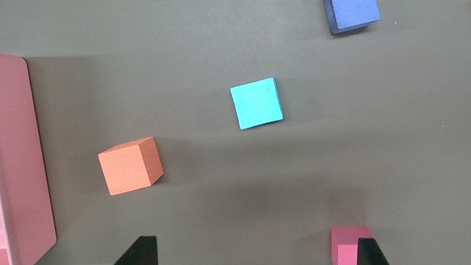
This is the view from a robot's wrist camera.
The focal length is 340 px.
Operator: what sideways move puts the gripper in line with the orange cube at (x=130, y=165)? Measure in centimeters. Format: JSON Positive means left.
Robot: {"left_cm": 19.9}
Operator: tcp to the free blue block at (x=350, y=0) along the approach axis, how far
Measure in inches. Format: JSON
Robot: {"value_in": 12.0}
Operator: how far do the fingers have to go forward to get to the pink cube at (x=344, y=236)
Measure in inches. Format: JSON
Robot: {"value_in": 13.8}
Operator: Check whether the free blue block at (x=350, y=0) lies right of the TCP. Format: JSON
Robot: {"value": true}
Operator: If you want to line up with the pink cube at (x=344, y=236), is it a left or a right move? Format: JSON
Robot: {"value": "right"}
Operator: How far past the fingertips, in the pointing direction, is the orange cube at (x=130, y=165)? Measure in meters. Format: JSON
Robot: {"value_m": 0.305}
